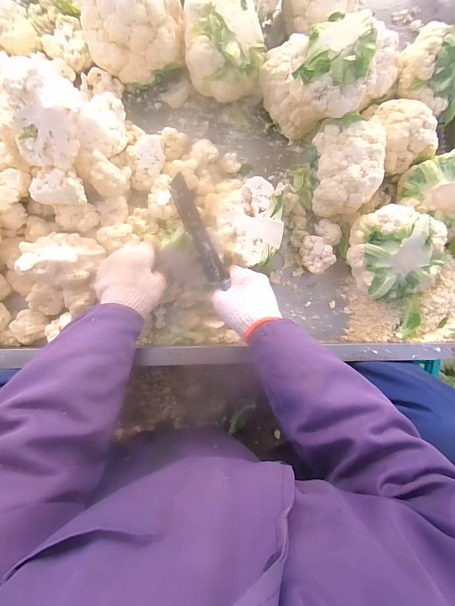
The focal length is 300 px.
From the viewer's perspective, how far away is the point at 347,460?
1.036ft

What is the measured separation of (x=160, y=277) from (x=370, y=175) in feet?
1.268

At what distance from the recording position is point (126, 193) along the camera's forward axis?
21.66 inches

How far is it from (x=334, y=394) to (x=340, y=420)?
0.091 feet

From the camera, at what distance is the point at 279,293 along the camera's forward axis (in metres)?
0.586

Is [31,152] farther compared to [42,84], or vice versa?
[31,152]

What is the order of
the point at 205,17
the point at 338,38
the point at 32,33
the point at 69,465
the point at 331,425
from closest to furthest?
the point at 69,465, the point at 331,425, the point at 338,38, the point at 205,17, the point at 32,33

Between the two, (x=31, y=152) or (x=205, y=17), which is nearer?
(x=31, y=152)

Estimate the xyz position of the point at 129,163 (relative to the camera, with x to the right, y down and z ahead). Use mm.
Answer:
(-173, -248, 533)

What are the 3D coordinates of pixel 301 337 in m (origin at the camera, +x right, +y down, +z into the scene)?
(0.092, 0.043, 0.372)

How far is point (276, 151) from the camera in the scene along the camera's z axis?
24.24 inches

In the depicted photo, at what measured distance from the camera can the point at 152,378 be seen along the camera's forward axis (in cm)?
82.6

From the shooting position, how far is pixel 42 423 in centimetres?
29.3

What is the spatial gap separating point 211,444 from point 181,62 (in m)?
0.648

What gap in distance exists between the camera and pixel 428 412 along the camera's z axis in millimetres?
379

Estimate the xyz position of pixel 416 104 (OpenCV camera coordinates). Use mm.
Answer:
(333, -349, 528)

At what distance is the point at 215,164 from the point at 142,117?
0.585 feet

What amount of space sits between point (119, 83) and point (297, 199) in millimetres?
395

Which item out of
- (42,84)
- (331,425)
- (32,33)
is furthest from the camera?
(32,33)

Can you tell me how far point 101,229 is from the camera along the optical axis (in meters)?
0.506

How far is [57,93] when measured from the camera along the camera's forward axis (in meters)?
0.387
